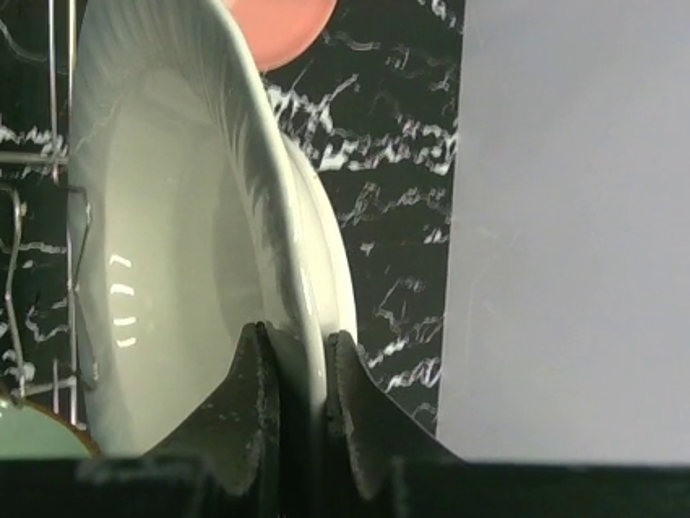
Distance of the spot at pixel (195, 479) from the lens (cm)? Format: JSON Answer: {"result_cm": 4.0}
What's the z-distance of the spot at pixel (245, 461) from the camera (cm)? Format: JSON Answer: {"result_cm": 7.4}
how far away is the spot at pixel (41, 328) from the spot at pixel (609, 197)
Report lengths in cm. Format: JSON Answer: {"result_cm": 43.7}
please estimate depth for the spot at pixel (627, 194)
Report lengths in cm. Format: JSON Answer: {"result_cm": 52.0}
